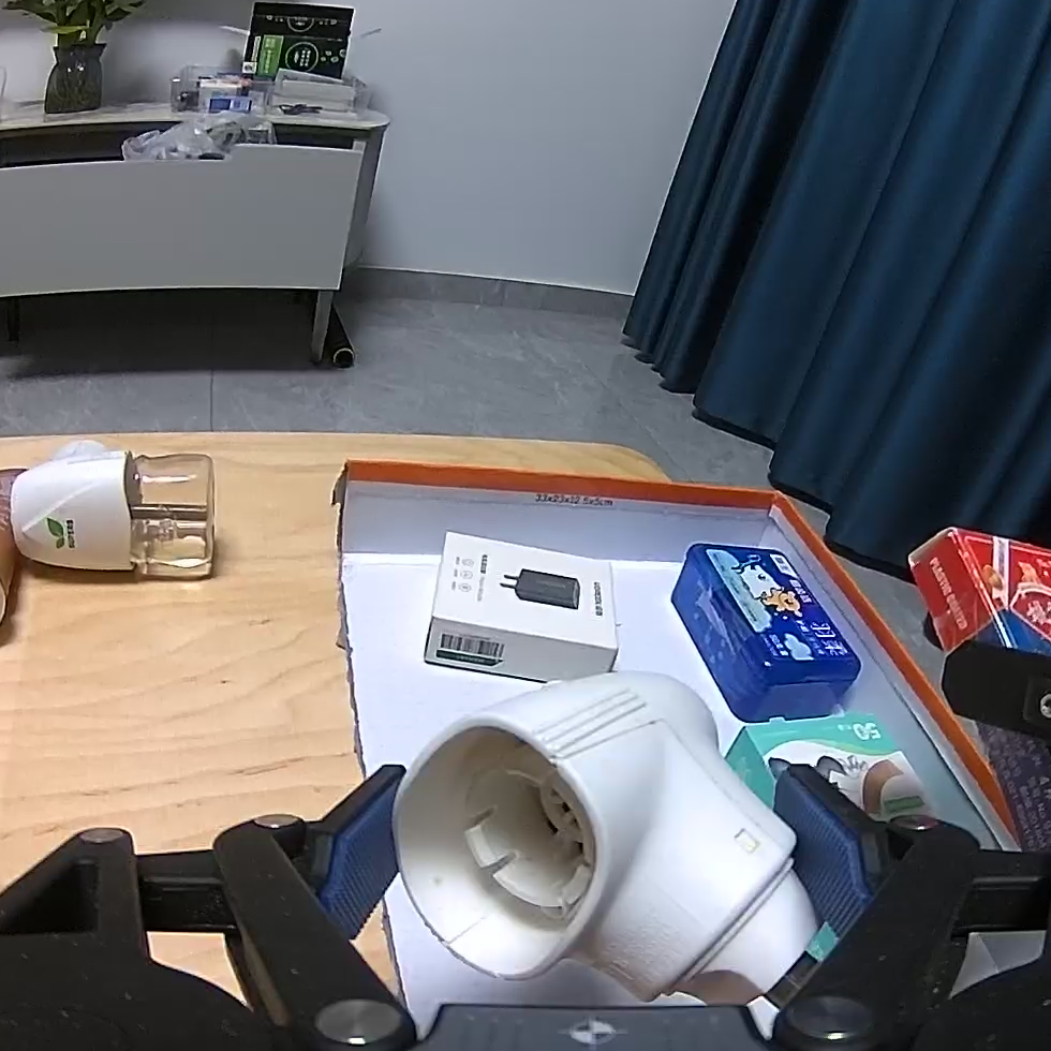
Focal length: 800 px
Which way, left or right, should the white charger box at (x=524, y=606) be dragged across the image to reach the blue tin at (x=766, y=628)?
right

From the camera's view, to reach the orange-rimmed box lid, which way must the white charger box at (x=524, y=606) travel horizontally?
right

If the gripper fingers can only open to 3.6 cm, is the white charger box at (x=524, y=606) narrow enough to fit between them?
no

